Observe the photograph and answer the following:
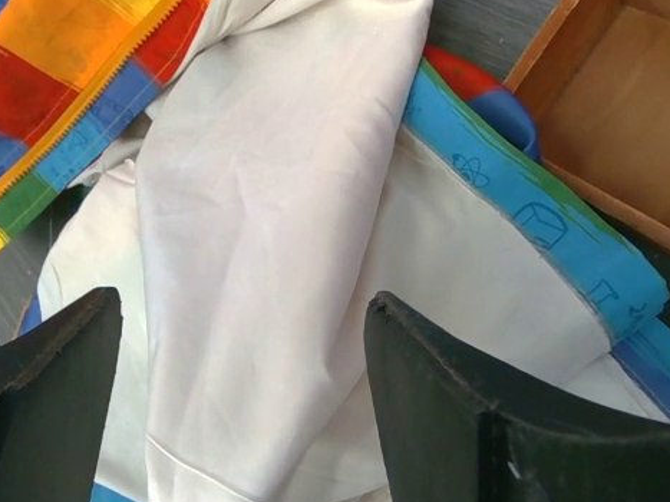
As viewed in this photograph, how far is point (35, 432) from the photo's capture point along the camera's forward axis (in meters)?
0.09

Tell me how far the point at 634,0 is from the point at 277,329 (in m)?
0.22

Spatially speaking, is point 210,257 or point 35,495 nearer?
point 35,495

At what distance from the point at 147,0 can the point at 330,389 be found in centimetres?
25.9

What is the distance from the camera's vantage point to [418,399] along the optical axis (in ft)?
0.35

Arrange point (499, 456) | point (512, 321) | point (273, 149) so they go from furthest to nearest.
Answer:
point (273, 149), point (512, 321), point (499, 456)

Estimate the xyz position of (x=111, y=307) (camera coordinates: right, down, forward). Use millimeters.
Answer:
(-51, 13, 137)

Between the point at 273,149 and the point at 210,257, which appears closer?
the point at 210,257

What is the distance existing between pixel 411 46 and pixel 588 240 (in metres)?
0.11

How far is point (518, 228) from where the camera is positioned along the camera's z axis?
0.776 ft

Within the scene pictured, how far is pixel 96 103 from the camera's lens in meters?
0.36

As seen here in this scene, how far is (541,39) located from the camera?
0.878 ft

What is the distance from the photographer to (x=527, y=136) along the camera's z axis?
0.25 m

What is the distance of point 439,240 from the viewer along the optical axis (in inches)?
9.72

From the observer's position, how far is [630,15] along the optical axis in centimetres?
29.5

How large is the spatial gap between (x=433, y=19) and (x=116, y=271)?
0.22 metres

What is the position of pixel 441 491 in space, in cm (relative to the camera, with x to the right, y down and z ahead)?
(1.5, 3.5, 9.6)

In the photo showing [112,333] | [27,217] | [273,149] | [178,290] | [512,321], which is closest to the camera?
[112,333]

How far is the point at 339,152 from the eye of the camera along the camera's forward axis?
9.79 inches

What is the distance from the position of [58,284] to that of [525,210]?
0.27 meters

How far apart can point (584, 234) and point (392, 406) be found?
0.404 feet

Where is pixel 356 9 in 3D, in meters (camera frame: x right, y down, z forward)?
(0.010, -0.115, 0.294)
